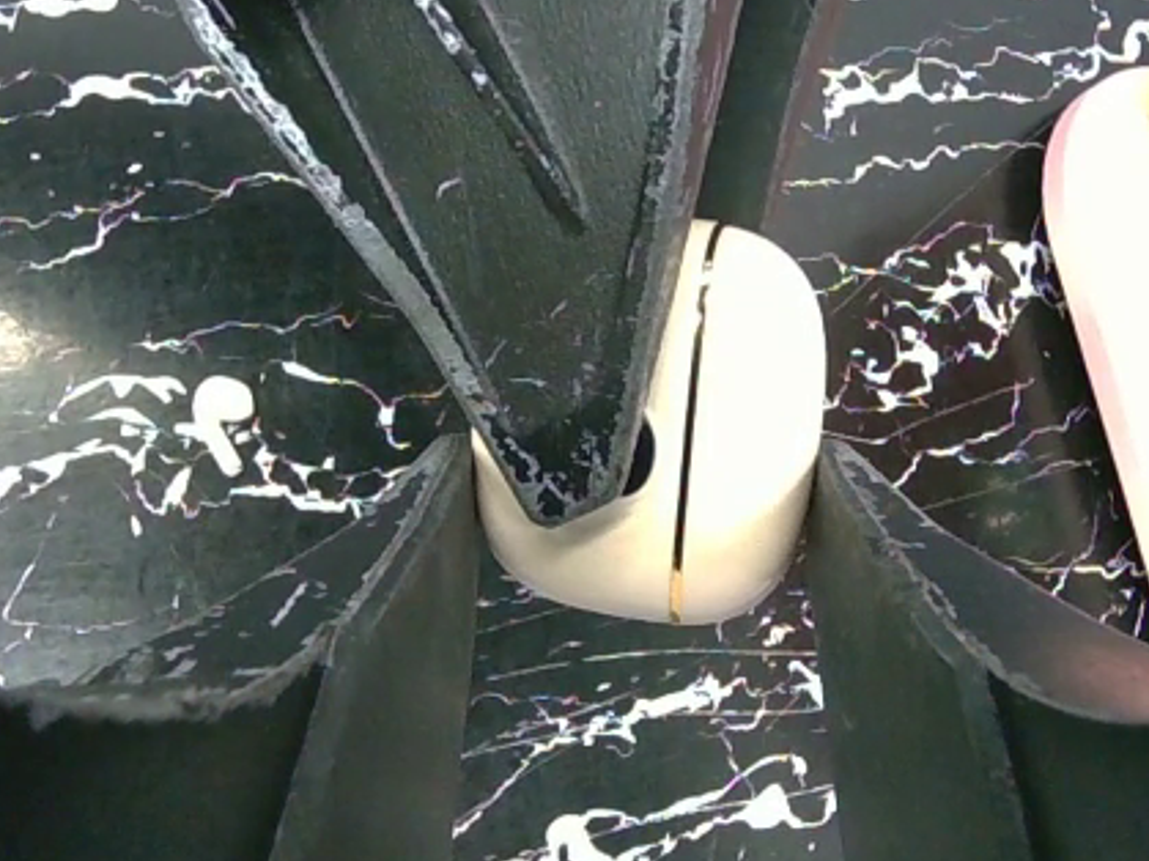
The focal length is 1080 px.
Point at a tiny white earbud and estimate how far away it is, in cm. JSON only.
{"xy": [223, 401], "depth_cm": 35.5}
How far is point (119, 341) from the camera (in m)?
0.349
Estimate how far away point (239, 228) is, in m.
0.375
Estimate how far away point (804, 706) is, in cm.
41.2
